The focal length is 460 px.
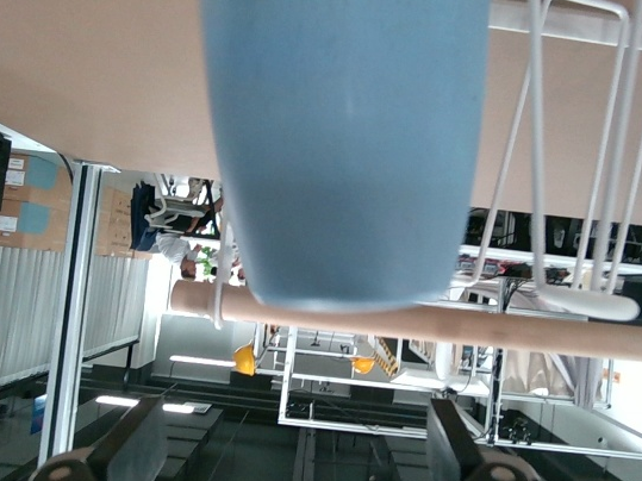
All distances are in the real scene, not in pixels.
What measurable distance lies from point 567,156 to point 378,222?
46.8cm

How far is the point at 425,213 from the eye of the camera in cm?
12.9

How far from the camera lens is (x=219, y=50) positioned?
0.410ft

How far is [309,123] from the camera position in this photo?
0.386 ft

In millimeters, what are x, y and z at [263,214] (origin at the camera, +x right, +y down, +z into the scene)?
(-16, -7, 129)

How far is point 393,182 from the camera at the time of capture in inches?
4.83

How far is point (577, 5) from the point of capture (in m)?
0.244

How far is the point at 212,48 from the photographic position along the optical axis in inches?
5.03

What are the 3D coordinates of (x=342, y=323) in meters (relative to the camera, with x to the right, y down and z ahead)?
(0.008, 0.030, 0.168)

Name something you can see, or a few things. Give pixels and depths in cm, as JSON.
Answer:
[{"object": "cup", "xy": [344, 129], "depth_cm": 11.7}]

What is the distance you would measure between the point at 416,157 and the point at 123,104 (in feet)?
1.482

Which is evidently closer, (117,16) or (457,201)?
(457,201)

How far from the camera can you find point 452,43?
0.123 metres

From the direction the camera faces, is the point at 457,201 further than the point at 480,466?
Yes

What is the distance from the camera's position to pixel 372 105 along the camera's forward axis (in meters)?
0.117

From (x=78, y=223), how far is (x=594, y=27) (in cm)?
84.4

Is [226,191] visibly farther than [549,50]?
No

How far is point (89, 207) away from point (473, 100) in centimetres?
86.4
